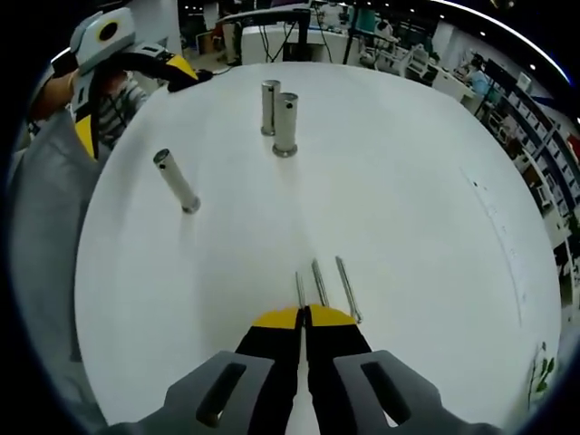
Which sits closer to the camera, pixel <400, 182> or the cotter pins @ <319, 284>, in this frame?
cotter pins @ <319, 284>
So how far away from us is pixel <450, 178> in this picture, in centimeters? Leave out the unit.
21.1
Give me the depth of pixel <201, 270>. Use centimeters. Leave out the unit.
12.9
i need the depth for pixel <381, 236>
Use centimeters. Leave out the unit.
15.6
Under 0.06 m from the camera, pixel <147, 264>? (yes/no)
No.
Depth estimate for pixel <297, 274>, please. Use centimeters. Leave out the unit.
13.6
